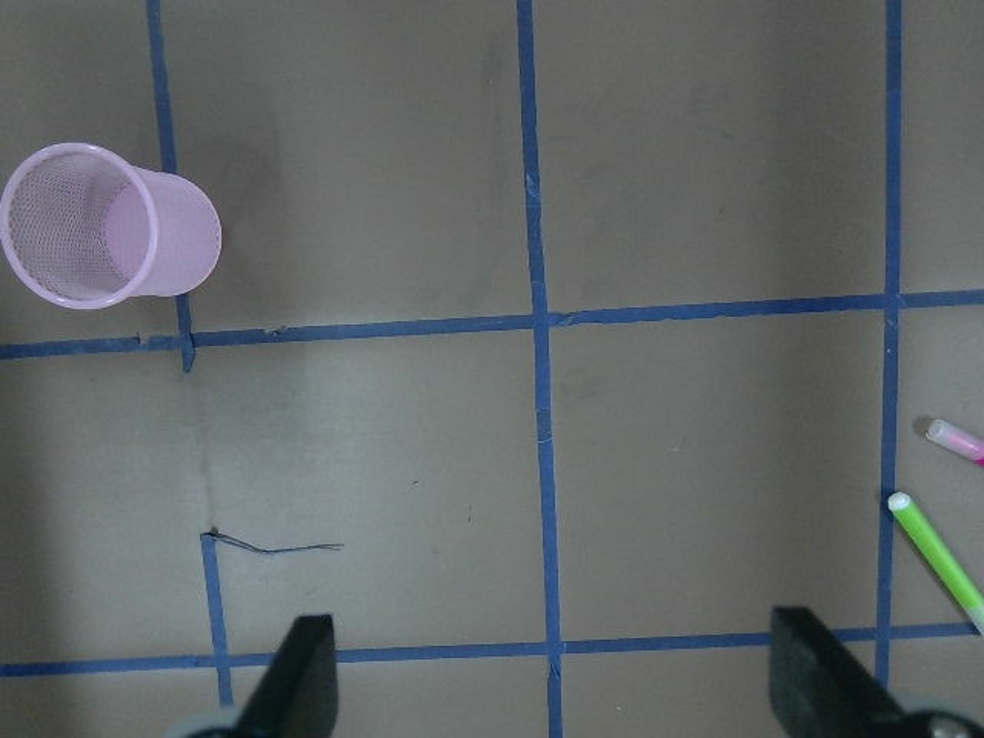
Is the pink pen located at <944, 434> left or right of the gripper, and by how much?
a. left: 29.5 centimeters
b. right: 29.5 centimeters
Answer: b
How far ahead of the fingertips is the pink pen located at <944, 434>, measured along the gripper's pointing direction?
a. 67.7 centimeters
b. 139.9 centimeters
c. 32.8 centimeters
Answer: c
